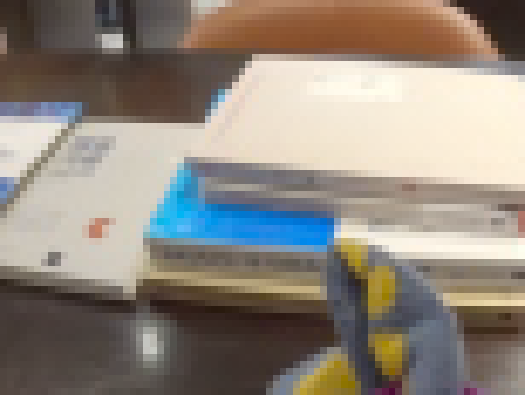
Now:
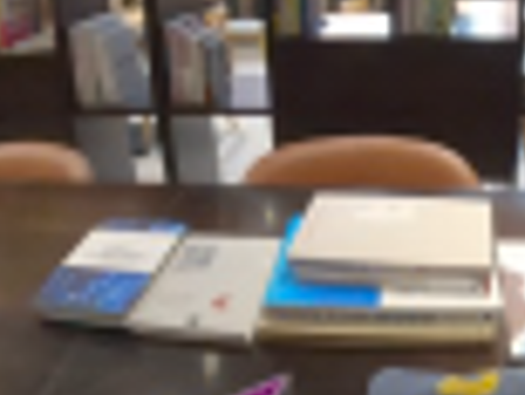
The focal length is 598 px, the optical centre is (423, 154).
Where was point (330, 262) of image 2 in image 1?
[257, 170]
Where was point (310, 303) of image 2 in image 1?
[219, 238]
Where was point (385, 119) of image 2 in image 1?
out of view
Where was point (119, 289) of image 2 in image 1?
out of view
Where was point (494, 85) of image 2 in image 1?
out of view
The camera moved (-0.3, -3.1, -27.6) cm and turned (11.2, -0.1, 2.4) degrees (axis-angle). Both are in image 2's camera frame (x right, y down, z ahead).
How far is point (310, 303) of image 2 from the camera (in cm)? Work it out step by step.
In image 1: (219, 238)
Lens distortion: too large to triangulate
Estimated depth: about 61.6 cm
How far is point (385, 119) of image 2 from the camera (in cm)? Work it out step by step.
In image 1: out of view, so can't triangulate
Estimated depth: about 175.7 cm
